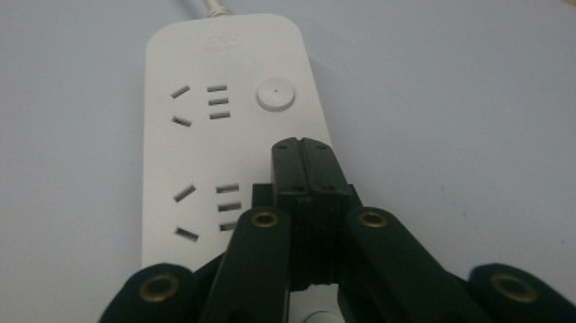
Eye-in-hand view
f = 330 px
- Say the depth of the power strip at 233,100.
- 12.3 centimeters
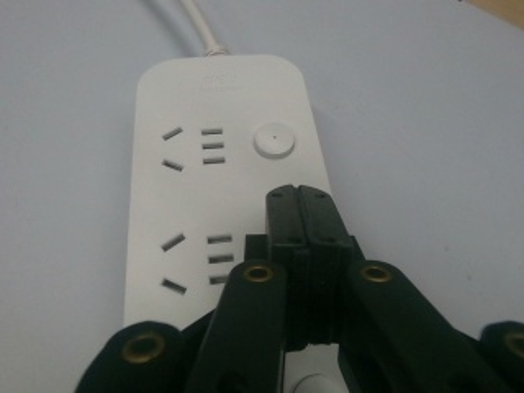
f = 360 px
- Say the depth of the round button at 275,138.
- 12.5 centimeters
